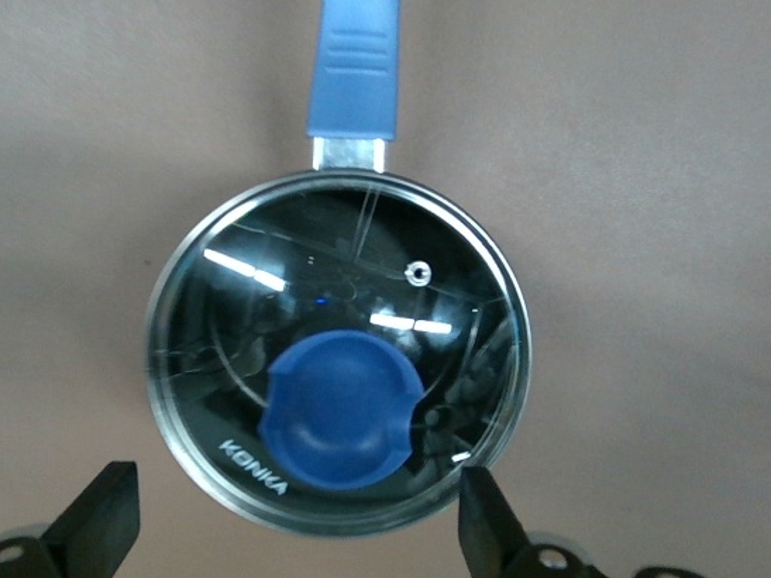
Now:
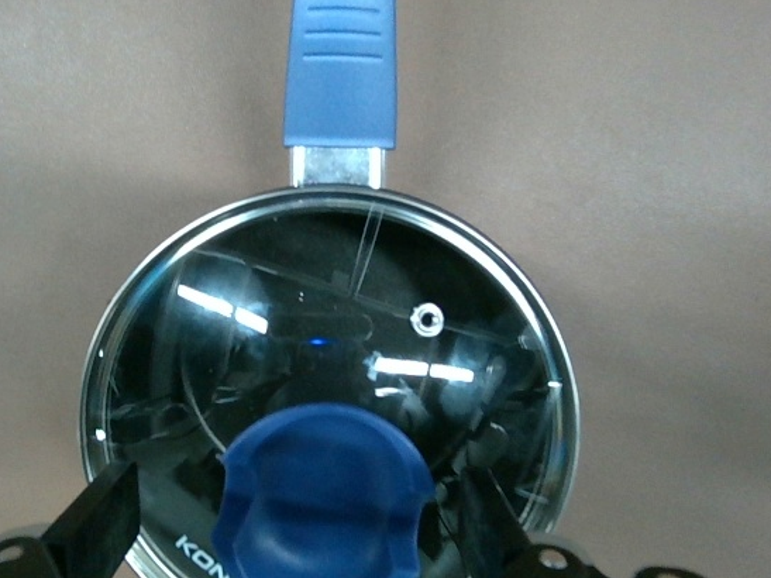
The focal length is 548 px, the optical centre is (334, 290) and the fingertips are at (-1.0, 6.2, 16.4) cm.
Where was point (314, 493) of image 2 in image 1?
[334, 397]
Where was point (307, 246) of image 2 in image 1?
[317, 217]
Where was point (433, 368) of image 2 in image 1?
[418, 322]
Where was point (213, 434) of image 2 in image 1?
[234, 373]
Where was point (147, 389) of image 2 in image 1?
[183, 335]
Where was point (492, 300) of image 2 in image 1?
[468, 261]
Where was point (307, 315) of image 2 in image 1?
[316, 275]
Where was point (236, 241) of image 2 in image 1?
[261, 214]
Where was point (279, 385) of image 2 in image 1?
[295, 329]
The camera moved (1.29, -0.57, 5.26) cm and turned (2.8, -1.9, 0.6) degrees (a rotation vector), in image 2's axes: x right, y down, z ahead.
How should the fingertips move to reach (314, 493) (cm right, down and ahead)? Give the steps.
In image 1: (334, 397)
Lens distortion: small
With the camera's turn undone = (334, 397) rotated by (-2.8, 1.9, -0.6) degrees = (354, 425)
Disparity in y = 425 - 493 = -68 px
Pixels from centre = 425 - 290 = 135 px
Depth = (focal length × move down - pixels from centre × move ahead) / disparity = (548 × (-0.57) - 135 × 5.26) / (-68) = (-312.36 - 710.1) / (-68) = -1022.46 / (-68) = 15.0 cm
Right of the camera = (x - centre x) × depth / focal length = (314 - 334) × 15.0 / 548 = -0.5 cm
Down from the camera = (y - centre y) × depth / focal length = (493 - 290) × 15.0 / 548 = 5.6 cm
From the fingertips = (right, down, depth) - fingertips = (-0.5, 5.6, 15.0) - (-1.0, 6.2, 16.4) = (0.5, -0.6, -1.4) cm
Is that point where the fingertips would close? yes
